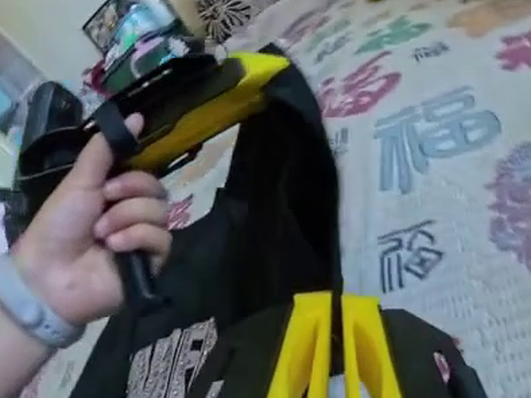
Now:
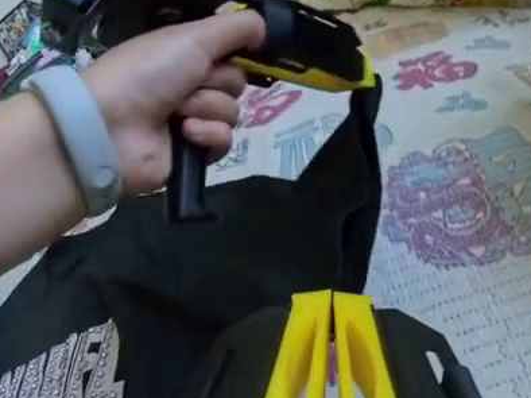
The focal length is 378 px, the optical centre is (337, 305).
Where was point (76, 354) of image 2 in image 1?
[179, 349]
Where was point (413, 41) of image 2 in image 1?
[515, 13]
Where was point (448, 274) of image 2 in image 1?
out of view
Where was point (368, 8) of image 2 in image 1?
out of view
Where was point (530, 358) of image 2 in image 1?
out of view
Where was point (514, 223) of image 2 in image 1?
out of view
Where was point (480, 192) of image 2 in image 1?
out of view
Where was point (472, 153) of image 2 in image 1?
out of view
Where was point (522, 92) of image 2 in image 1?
out of view
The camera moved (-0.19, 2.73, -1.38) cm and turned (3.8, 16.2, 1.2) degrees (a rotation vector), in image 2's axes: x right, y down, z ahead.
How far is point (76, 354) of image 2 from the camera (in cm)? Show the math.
In image 1: (179, 349)
Lens distortion: too large to triangulate
Depth: about 36.9 cm
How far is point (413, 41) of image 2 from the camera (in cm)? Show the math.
In image 1: (515, 13)
Lens distortion: too large to triangulate
Depth: about 56.5 cm
